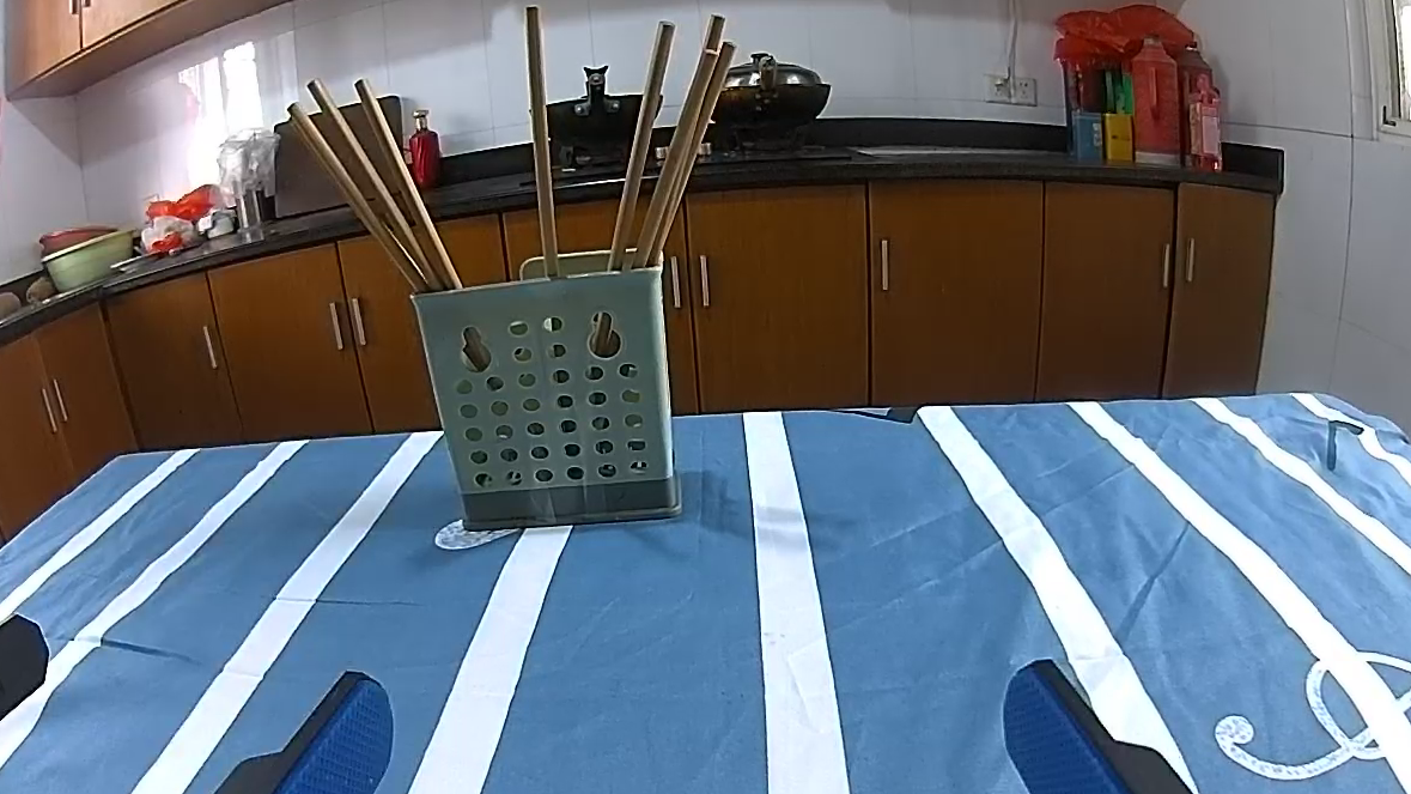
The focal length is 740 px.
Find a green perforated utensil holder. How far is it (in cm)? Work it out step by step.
Location: (552, 416)
Endpoints: (534, 259), (556, 524)
Size in pixels = sqrt((556 - 534)^2 + (524 - 259)^2) = 266 px
True size ≈ 15.0 cm
Depth = focal length * true size / size in pixels = 740 * 15.0 / 266 = 41.7 cm
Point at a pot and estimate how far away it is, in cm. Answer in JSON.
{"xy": [764, 91], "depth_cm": 146.3}
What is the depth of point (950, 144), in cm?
184.5
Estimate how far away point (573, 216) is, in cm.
139.8
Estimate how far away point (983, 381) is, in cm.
156.2
